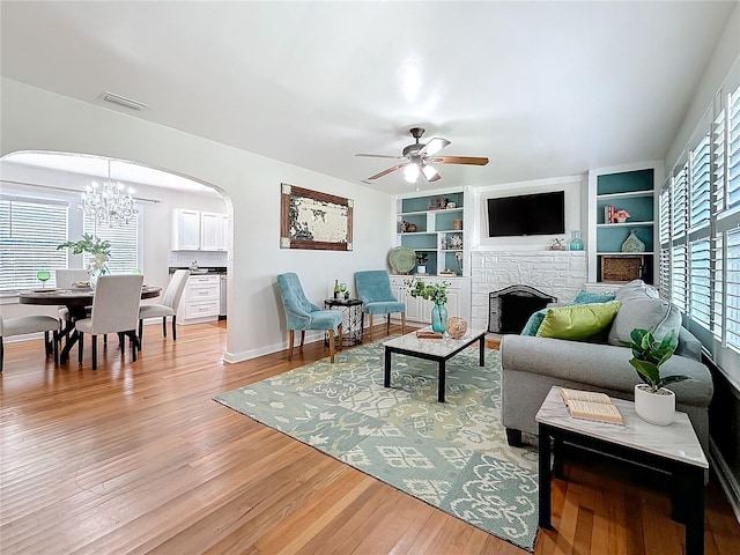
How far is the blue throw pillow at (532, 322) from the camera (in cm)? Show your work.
Endpoints: (544, 308), (530, 336)
Actual span ~ 24.6 cm
Span in pixels = sqrt((544 - 530)**2 + (336 - 308)**2) = 31 px
Focal length ~ 340 px
Distance from the camera = focal length * actual span / span in pixels = 340 * 24.6 / 31 = 269.8 cm
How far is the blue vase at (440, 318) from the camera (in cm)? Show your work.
Endpoints: (439, 303), (439, 333)
Actual span ~ 32.3 cm
Span in pixels = 333 - 303 = 30 px
Distance from the camera = focal length * actual span / span in pixels = 340 * 32.3 / 30 = 366.1 cm
